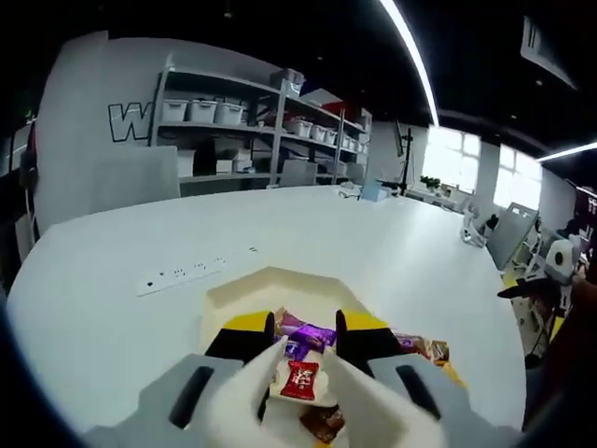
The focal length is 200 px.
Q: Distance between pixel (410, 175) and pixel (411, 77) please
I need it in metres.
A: 2.866
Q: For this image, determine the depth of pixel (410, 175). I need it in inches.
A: 184.2
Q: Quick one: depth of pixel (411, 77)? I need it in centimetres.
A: 232.3
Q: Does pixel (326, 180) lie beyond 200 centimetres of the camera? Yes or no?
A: yes
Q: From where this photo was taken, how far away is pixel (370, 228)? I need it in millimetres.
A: 639
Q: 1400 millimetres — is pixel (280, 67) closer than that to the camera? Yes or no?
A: no
